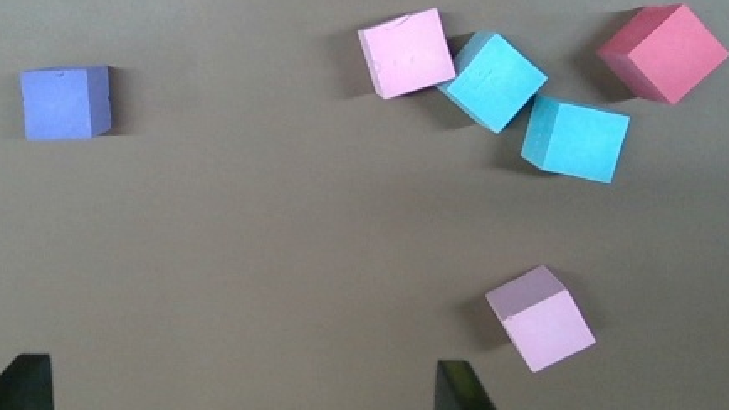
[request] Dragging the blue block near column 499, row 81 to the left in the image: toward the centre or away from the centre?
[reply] Toward the centre
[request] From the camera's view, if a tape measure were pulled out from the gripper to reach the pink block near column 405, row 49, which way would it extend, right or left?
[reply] Right
